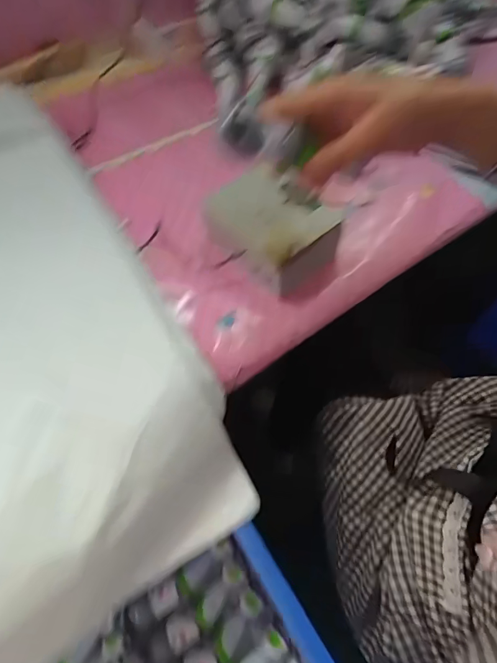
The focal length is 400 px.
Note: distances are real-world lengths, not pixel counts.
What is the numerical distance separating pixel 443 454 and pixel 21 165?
57.8 cm

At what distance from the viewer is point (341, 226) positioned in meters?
0.408

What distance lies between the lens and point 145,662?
1.387ft

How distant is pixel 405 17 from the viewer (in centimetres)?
57.0

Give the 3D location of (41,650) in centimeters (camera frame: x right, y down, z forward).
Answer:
(-16.4, 25.3, 31.5)

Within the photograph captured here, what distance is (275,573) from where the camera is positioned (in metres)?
0.355

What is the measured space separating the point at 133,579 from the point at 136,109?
69.3 centimetres

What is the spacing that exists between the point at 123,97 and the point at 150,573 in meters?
0.695

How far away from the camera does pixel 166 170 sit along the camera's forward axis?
1.786 feet

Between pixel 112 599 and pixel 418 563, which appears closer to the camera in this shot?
pixel 112 599

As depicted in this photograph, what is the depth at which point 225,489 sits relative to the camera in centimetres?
36.3

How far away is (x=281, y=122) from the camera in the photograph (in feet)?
0.979

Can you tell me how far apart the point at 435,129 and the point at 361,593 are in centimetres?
46.5

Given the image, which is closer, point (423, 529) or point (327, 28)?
point (423, 529)

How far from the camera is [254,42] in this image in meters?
0.604

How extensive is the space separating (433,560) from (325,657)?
128 mm

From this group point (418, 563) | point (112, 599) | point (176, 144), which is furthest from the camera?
point (176, 144)

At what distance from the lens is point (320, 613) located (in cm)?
84.0

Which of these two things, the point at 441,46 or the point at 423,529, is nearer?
the point at 423,529

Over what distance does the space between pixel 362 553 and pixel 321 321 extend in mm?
267

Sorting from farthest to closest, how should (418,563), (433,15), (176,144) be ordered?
(433,15), (176,144), (418,563)

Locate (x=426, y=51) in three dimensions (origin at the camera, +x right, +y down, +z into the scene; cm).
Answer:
(25.8, -40.6, 57.6)

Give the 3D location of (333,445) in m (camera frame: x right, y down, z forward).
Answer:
(0.104, 0.138, 0.482)
